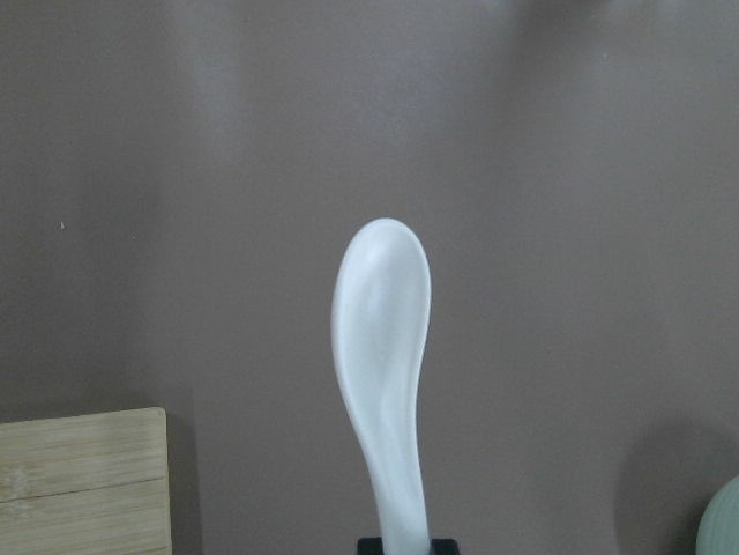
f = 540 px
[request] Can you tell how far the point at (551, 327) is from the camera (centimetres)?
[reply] 35.6 centimetres.
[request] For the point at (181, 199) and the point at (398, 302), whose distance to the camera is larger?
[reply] The point at (181, 199).
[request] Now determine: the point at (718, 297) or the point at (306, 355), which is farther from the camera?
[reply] The point at (718, 297).
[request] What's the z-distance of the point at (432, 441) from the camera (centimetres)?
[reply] 31.3 centimetres.
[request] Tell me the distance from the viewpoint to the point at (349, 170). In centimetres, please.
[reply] 34.3 centimetres.
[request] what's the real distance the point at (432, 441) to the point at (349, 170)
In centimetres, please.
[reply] 17.3 centimetres.
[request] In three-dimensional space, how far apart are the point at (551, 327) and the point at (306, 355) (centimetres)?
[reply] 16.5 centimetres.
